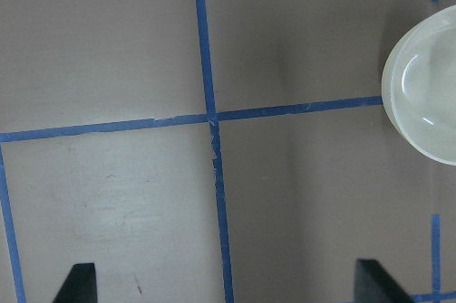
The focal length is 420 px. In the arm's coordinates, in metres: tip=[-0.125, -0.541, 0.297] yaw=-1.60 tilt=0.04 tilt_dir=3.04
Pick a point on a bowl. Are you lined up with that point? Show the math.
Bowl: at (430, 71)
Where the gripper would land: (202, 131)
Offset right in the picture ≈ 0.240 m
Offset up in the picture ≈ 0.062 m
Picture right, in the arm's axes = (cos(yaw), sin(yaw)) = (cos(-1.60), sin(-1.60)) = (-0.029, -1.000)
Picture up, in the arm's axes = (-sin(yaw), cos(yaw)) = (1.000, -0.029)
Move = offset right × picture right + offset up × picture up = 0.240 × (-0.029, -1.000) + 0.062 × (1.000, -0.029) = (0.055, -0.242) m
New position = tip + move = (-0.125, -0.541) + (0.055, -0.242) = (-0.070, -0.783) m
Distance to move = √(0.055² + (-0.242)²) = 0.248 m
Lined up (within 0.02 m)? 0.248 ≥ 0.02, so no
